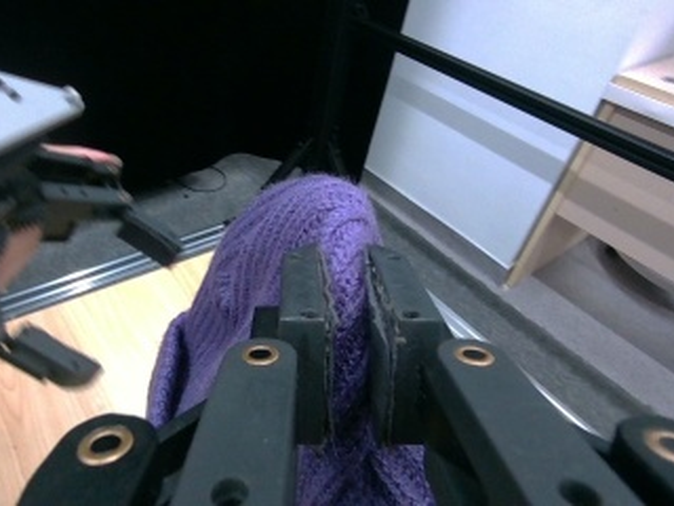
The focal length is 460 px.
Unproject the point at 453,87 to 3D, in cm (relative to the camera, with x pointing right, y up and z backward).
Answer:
(37.3, 53.3, -150.1)

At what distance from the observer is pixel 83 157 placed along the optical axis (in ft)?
0.83

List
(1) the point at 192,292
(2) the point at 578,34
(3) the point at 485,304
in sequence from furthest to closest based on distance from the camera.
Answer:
(3) the point at 485,304
(2) the point at 578,34
(1) the point at 192,292

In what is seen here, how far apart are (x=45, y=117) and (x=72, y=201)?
0.182 ft

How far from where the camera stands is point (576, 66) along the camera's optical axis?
121.9cm

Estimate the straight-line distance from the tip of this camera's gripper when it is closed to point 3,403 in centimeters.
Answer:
49.4

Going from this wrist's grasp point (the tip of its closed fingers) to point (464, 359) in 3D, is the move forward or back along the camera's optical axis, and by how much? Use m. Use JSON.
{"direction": "back", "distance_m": 0.041}

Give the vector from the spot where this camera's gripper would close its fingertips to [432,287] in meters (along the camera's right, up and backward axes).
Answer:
(0.311, -0.108, -1.423)

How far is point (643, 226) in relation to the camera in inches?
49.53

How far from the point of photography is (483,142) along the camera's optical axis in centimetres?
148.5

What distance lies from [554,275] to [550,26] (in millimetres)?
837

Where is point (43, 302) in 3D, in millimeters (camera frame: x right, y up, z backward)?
(-368, -62, -544)

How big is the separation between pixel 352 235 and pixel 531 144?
1.41m

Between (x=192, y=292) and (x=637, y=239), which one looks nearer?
(x=192, y=292)

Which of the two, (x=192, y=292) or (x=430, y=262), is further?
(x=430, y=262)

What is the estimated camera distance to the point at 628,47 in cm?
112.5

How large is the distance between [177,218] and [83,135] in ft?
1.37

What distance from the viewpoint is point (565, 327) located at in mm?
1491

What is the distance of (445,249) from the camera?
1.70m

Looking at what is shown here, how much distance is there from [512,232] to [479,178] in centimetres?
20.8

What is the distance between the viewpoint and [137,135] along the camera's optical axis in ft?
5.11

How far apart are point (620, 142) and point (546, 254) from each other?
755 millimetres

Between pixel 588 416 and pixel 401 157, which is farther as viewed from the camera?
pixel 401 157

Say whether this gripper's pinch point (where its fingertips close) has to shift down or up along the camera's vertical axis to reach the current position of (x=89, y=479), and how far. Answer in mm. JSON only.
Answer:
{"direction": "down", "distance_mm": 19}

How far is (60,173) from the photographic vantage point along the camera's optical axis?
243mm

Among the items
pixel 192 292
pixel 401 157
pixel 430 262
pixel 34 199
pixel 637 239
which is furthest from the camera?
pixel 401 157

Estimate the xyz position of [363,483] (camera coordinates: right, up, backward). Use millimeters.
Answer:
(5, -46, -91)
